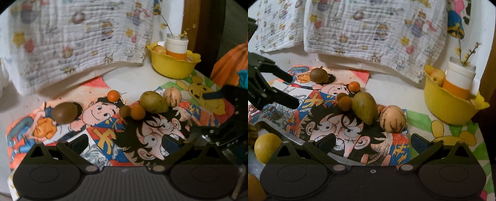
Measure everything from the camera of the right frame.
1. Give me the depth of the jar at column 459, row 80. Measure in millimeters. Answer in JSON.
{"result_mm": 215}
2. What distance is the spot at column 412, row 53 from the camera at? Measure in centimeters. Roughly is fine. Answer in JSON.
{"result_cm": 31}
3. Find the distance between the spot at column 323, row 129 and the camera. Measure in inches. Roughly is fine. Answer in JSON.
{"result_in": 9}
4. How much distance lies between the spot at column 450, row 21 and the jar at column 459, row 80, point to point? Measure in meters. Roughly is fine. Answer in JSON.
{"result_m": 0.21}
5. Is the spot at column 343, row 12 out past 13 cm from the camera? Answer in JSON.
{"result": true}
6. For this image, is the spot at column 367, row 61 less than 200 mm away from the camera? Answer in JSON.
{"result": false}
